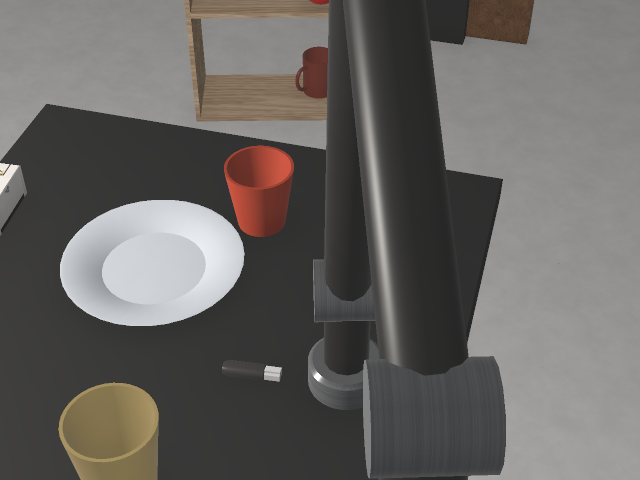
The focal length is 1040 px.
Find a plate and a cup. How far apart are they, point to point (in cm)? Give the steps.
Plate: pixel (152, 262), depth: about 108.5 cm
Cup: pixel (263, 202), depth: about 107.6 cm
Offset across the image: about 13.2 cm
Depth offset = 108.5 - 107.6 = 0.9 cm
Straight-line distance = sqrt(offset across the image^2 + depth offset^2) = sqrt(13.2^2 + 0.9^2) = 13.2 cm
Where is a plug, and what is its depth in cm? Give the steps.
Location: (251, 370)
Opposite edges: (222, 367), (281, 374)
Size in the image = sqrt((281 - 222)^2 + (374 - 367)^2) = 59 px
True size: about 5.6 cm
Depth = focal length * true size / size in the image = 1040 * 5.6 / 59 = 98.7 cm
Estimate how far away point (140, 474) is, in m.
0.82
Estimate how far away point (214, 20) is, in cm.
303.8
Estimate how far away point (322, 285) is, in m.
0.86
